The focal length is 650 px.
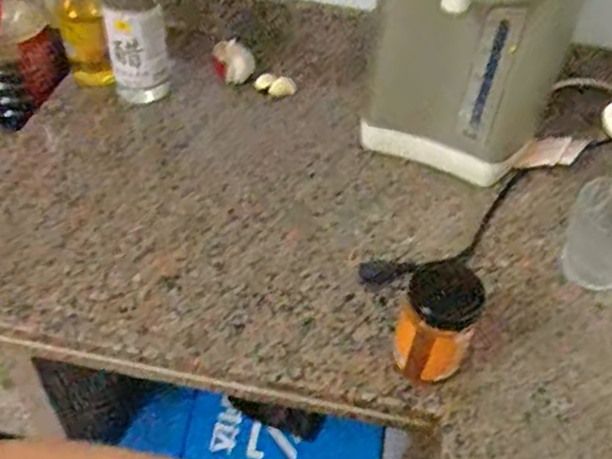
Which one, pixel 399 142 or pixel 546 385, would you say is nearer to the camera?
pixel 546 385

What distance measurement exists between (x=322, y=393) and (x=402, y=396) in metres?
0.068

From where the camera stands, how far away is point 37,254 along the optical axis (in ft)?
2.048

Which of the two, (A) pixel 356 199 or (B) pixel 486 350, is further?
(A) pixel 356 199

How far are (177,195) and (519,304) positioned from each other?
1.186ft

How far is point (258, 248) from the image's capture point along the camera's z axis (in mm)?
643

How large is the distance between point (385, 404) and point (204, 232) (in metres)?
0.250

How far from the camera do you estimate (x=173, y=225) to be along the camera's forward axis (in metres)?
0.658

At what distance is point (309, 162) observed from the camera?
0.731 meters

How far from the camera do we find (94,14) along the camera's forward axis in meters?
0.756

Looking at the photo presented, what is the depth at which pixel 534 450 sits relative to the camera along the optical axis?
1.702 feet

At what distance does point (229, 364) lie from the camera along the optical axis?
0.556 metres

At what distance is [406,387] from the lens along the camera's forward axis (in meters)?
0.550

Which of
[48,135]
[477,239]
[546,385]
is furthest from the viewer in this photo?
[48,135]

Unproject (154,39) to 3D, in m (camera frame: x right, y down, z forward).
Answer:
(-0.169, -0.211, 0.724)

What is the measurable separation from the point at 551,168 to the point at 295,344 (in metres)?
0.367

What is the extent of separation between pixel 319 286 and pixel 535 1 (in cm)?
31.8

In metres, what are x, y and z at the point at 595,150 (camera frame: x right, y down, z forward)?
(0.334, -0.091, 0.744)

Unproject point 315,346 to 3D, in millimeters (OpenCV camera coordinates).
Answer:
(8, 103, 574)

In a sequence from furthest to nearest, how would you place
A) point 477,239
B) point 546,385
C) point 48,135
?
point 48,135 > point 477,239 > point 546,385

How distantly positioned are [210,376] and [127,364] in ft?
0.248

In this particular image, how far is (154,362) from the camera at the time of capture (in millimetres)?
562
